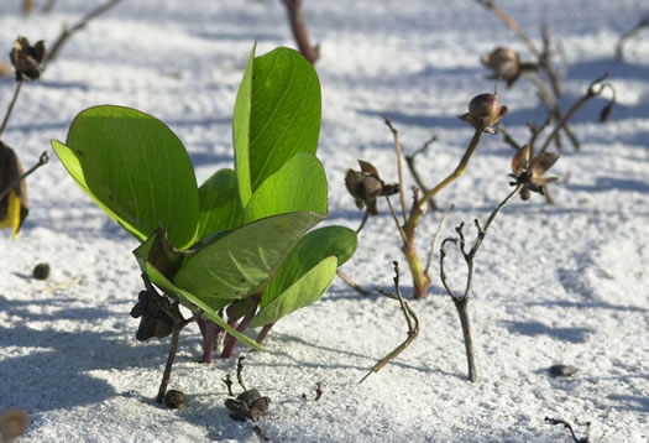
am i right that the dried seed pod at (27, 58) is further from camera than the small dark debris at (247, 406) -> yes
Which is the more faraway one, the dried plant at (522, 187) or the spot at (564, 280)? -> the spot at (564, 280)
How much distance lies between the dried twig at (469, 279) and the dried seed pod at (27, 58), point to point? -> 0.217m
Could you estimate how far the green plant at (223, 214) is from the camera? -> 0.550m
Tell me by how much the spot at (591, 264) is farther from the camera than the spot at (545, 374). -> 0.110m
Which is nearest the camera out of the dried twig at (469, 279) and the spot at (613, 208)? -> the dried twig at (469, 279)
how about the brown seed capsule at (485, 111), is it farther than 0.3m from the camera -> yes
